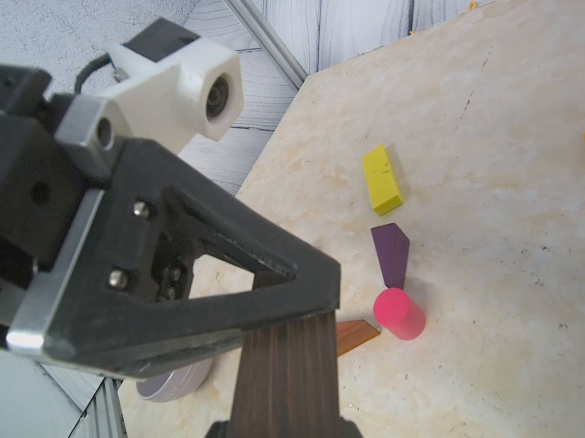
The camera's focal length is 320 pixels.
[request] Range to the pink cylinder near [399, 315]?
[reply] 0.23 m
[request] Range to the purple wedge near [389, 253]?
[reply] 0.27 m
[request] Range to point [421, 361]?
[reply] 0.23 m
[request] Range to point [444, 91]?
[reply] 0.38 m
